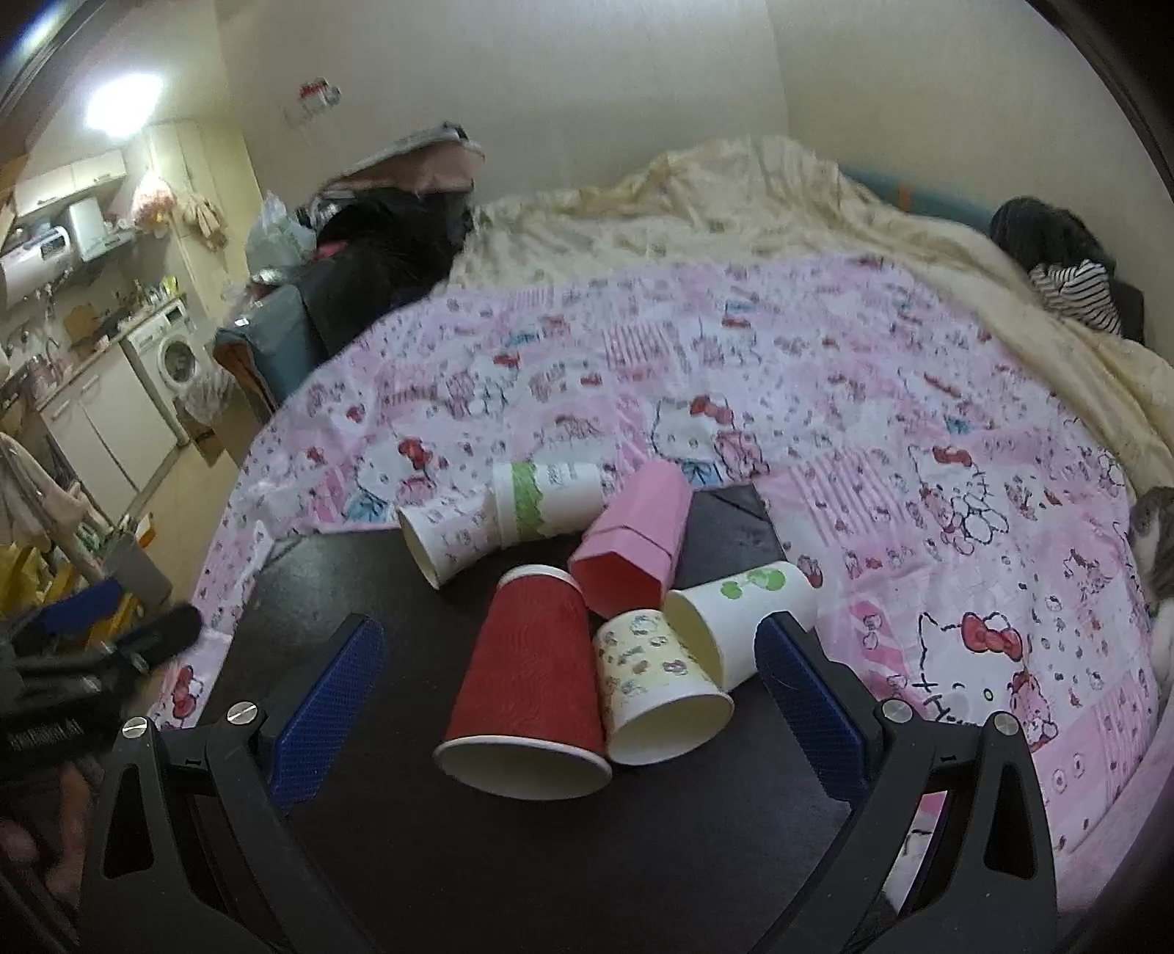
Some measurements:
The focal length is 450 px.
Query: When rendering a z-buffer whose values increase with distance from the camera, which has the larger value, the red cup at 523,733 or the pink hexagonal cup at 621,564?
[A] the pink hexagonal cup [B] the red cup
Result: [A]
Query: If paper is unrolled rightward across the image from beyond both, which of the white cup at 715,617 or the red cup at 523,733 vanishes under it first?
[A] the white cup [B] the red cup
Result: [B]
Query: From the camera's view, which side of the white cup at 715,617 should I push, right or left, to slide it away from the red cup at 523,733?
[A] left [B] right
Result: [A]
Query: To make 'the red cup at 523,733 is ___ the camera than the pink hexagonal cup at 621,564' false, which would you put in the blank, closer to or farther from?
[A] closer to [B] farther from
Result: [B]
